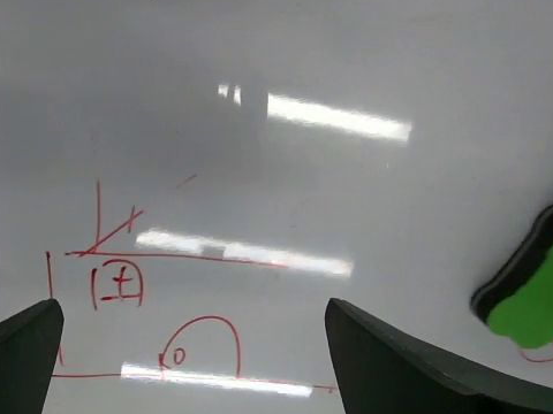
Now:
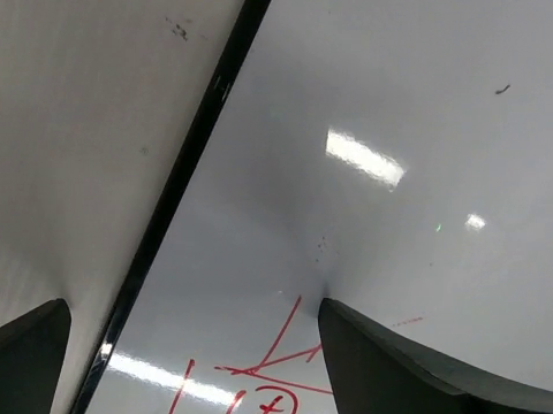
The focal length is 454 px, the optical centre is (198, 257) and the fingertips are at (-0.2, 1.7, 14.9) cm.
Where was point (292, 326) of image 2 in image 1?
[103, 205]
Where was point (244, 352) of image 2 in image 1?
[80, 236]
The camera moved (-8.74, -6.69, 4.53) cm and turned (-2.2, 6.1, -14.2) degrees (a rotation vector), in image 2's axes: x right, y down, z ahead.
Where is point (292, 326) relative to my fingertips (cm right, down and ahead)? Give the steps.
Match in image 1: (103, 205)
Lens distortion: small
With the camera's turn undone = (103, 205) rotated by (2.2, -6.1, 14.2) degrees = (70, 157)
Disparity in x = 70 − 292 = -222 px
Pixels from centre = 70 − 198 = -128 px
Depth = (focal length × move right − pixels from centre × move ahead) / disparity = (454 × (-8.74) − (-128) × 4.53) / (-222) = (-3967.96 − (-579.84)) / (-222) = -3388.12 / (-222) = 15.3 cm
Right of the camera = (x − centre x) × depth / focal length = (292 − 198) × 15.3 / 454 = 3.2 cm
Down from the camera = (y − centre y) × depth / focal length = (326 − 257) × 15.3 / 454 = 2.3 cm
From the fingertips = (right, down, depth) − fingertips = (3.2, 2.3, 15.3) − (-0.2, 1.7, 14.9) = (3.4, 0.6, 0.4) cm
Is that point where the fingertips would close? maybe
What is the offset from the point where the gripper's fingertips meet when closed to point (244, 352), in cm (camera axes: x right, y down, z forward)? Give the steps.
Match in image 1: (80, 236)
Lens distortion: small
With the camera's turn undone = (80, 236) rotated by (2.2, -6.1, 14.2) degrees = (38, 182)
Disparity in x = 38 − 244 = -206 px
Pixels from centre = 38 − 198 = -160 px
Depth = (focal length × move right − pixels from centre × move ahead) / disparity = (454 × (-8.74) − (-160) × 4.53) / (-206) = (-3967.96 − (-724.8)) / (-206) = -3243.16 / (-206) = 15.7 cm
Right of the camera = (x − centre x) × depth / focal length = (244 − 198) × 15.7 / 454 = 1.6 cm
Down from the camera = (y − centre y) × depth / focal length = (352 − 257) × 15.7 / 454 = 3.3 cm
From the fingertips = (right, down, depth) − fingertips = (1.6, 3.3, 15.7) − (-0.2, 1.7, 14.9) = (1.8, 1.6, 0.8) cm
Is that point where the fingertips would close? maybe
